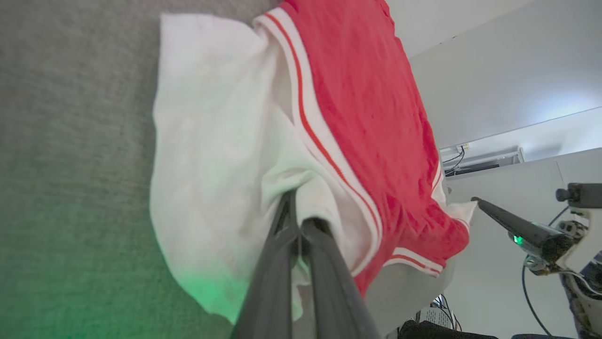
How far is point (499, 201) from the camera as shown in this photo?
3.386 ft

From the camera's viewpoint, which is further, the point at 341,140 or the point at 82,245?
the point at 341,140

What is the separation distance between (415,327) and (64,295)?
3.069 feet

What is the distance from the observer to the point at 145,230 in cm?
7.9

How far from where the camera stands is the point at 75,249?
6.6cm

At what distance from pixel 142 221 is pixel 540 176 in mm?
1426

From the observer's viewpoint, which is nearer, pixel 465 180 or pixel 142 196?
pixel 142 196

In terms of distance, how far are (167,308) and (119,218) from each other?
3.7 centimetres

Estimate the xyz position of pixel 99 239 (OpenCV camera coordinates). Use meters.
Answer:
(-0.062, 0.024, 0.070)

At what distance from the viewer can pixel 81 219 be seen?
0.068m

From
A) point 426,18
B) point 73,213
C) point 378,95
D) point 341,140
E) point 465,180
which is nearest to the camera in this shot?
point 73,213

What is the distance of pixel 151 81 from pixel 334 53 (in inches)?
4.80

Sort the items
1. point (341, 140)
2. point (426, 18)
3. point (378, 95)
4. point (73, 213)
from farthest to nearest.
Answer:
point (426, 18)
point (378, 95)
point (341, 140)
point (73, 213)

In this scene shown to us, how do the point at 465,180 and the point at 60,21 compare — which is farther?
the point at 465,180

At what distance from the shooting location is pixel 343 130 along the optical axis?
0.502 feet

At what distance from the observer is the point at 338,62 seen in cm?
16.6

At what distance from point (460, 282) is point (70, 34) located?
1.386 meters

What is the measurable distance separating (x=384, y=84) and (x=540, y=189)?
3.964ft

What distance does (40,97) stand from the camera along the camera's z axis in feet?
0.206

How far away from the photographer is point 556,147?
4.099 ft

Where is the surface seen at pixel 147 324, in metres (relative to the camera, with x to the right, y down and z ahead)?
(-0.052, 0.055, 0.076)

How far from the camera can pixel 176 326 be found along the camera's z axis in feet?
0.271

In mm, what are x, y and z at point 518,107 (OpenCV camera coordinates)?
(906, -227, 922)
